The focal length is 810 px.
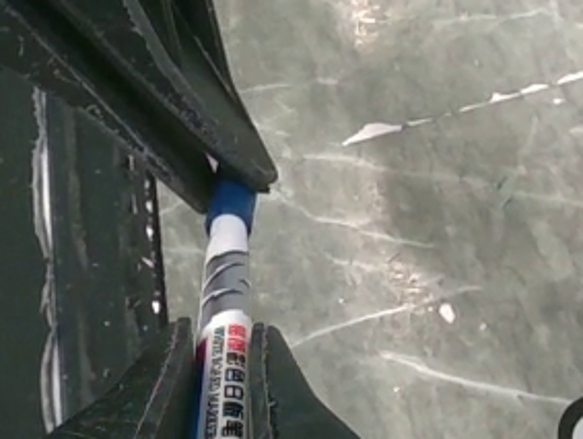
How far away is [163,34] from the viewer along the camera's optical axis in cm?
18.8

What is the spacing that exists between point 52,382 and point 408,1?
255mm

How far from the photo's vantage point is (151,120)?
7.39 inches

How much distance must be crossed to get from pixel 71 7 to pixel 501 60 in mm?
228

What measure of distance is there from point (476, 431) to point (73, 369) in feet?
0.660

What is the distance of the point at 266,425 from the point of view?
97 mm

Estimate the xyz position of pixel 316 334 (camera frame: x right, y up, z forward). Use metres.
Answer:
(0.011, -0.051, 0.358)

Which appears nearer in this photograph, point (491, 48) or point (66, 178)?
point (491, 48)

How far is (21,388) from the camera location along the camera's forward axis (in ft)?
1.355

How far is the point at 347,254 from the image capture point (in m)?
0.360

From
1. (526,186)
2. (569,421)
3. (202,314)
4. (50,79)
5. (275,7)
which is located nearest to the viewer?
(202,314)

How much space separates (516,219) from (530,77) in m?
0.060

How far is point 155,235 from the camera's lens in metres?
0.402

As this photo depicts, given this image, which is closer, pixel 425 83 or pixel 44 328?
pixel 425 83

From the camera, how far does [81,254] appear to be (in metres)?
0.417

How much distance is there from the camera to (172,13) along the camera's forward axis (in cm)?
19.0

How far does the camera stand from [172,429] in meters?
0.106

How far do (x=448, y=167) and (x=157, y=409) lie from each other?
0.265 meters

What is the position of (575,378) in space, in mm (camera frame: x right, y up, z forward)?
(108, -61, 312)

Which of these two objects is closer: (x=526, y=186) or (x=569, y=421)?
(x=569, y=421)

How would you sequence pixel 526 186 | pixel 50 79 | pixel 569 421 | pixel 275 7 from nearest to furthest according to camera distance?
1. pixel 50 79
2. pixel 569 421
3. pixel 526 186
4. pixel 275 7

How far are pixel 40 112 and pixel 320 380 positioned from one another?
0.724 ft

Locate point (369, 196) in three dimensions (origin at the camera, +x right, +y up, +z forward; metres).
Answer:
(0.034, 0.010, 0.361)
